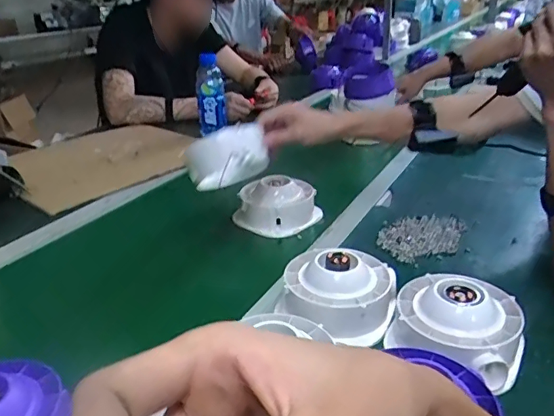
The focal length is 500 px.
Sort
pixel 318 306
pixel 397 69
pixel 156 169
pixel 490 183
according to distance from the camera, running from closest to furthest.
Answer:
pixel 318 306 → pixel 490 183 → pixel 156 169 → pixel 397 69

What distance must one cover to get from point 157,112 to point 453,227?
2.939ft

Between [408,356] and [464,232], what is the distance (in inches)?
13.90

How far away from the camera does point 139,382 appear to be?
0.497ft

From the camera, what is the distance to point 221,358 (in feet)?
0.530

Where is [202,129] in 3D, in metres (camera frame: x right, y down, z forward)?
(-0.193, -0.203, 1.293)

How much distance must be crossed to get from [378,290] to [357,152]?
69.2 cm

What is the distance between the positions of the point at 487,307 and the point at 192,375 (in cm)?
44.2

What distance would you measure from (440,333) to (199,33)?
1314mm

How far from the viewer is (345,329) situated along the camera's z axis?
0.571m

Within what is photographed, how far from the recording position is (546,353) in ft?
1.762

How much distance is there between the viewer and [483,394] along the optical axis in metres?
0.431

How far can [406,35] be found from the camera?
241.7 cm

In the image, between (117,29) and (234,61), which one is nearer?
(117,29)

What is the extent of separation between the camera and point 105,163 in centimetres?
109.9

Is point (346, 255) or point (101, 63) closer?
point (346, 255)

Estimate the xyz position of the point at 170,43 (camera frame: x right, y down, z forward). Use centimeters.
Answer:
(-33.8, -52.2, 157.6)

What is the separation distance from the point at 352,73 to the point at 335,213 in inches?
17.68

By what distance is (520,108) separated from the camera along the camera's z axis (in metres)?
0.732

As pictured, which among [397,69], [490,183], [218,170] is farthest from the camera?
[397,69]

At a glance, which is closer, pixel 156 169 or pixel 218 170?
pixel 218 170

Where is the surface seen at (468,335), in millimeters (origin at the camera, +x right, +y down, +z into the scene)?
(194, 129, 505)

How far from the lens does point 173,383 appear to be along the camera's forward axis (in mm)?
155
